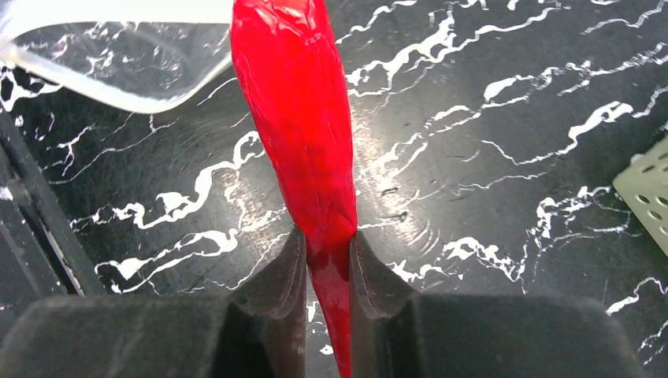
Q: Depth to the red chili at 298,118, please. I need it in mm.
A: 97 mm or so.
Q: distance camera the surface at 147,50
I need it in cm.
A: 25.2 cm or so.
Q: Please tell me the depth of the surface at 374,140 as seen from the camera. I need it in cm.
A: Close to 25.9 cm.
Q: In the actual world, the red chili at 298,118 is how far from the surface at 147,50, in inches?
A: approx 8.6 in
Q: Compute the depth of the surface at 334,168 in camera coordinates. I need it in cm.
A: 11.0 cm.
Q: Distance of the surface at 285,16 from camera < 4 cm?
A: no
